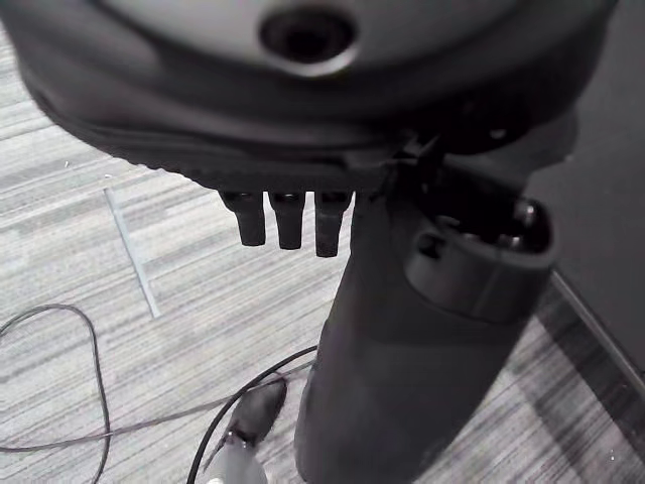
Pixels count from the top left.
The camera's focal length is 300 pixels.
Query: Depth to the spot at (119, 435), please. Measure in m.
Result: 0.526
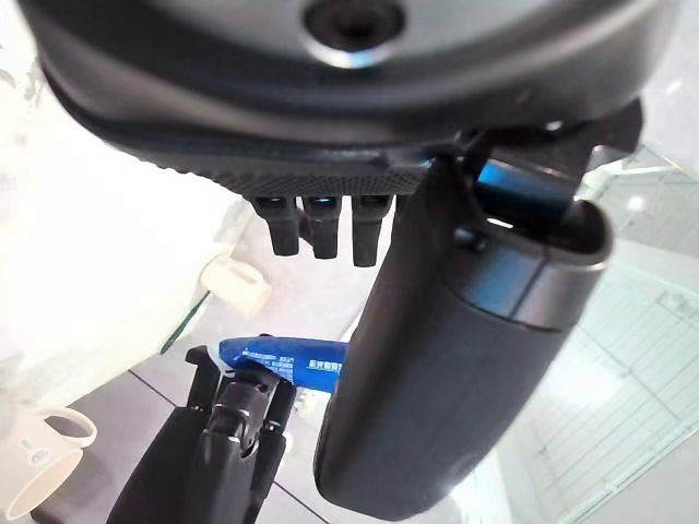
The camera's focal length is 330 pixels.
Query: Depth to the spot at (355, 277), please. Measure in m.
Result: 0.697
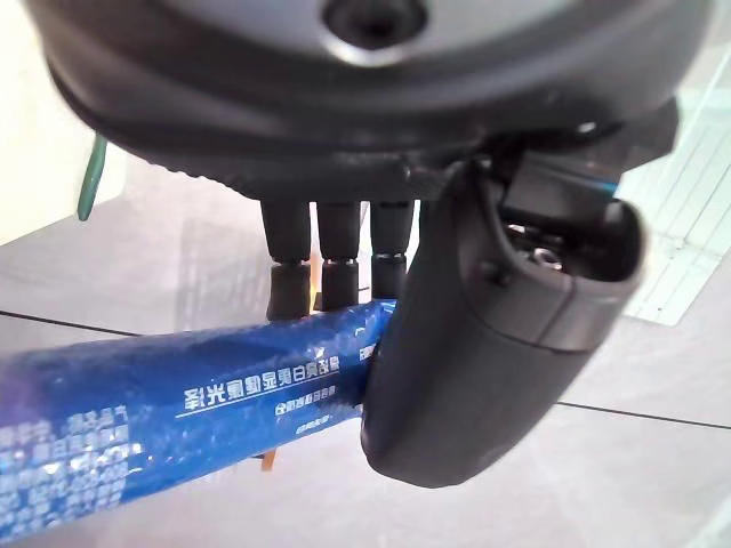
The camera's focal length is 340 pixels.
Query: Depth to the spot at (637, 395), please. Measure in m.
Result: 0.657
